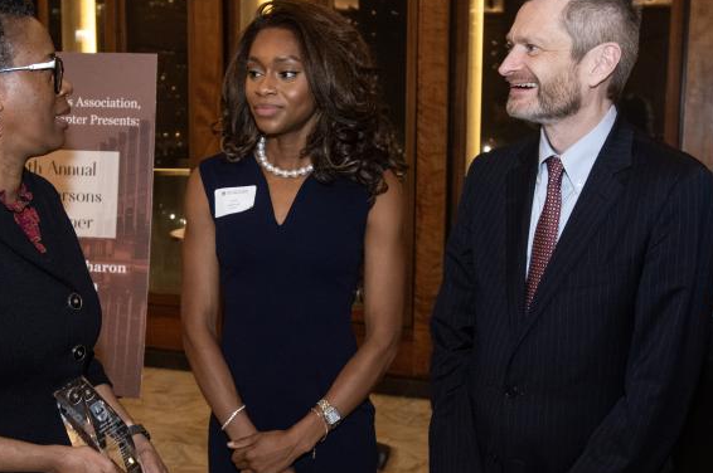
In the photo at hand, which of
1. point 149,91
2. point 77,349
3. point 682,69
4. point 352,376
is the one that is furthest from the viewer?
point 682,69

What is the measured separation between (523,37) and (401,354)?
15.1 feet

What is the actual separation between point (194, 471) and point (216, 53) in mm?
2951

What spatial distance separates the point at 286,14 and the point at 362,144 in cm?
35

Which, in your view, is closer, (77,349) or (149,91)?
(77,349)

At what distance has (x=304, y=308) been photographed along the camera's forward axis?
225 cm

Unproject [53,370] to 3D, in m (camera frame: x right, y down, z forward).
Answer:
(-0.53, 0.23, 1.65)

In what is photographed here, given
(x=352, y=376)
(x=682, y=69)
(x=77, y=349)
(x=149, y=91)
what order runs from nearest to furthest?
(x=77, y=349) < (x=352, y=376) < (x=149, y=91) < (x=682, y=69)

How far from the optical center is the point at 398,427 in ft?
18.4

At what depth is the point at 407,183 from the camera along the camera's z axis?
6337 mm

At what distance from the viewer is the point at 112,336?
371 cm

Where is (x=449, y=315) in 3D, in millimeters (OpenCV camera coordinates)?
(188, 161, 2004)

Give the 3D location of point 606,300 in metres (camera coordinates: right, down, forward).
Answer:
(0.43, 0.11, 1.72)

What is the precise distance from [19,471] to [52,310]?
276 millimetres

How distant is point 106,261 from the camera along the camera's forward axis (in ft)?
12.2

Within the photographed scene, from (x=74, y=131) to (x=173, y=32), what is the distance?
334 cm

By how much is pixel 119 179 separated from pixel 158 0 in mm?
3526

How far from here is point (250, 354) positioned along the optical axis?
7.51 ft

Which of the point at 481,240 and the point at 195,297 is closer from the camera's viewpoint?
the point at 481,240

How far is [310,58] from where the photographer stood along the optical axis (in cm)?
225

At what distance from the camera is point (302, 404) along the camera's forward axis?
7.45 feet

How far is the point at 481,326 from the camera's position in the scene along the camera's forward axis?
188cm

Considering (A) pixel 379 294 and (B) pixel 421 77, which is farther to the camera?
(B) pixel 421 77
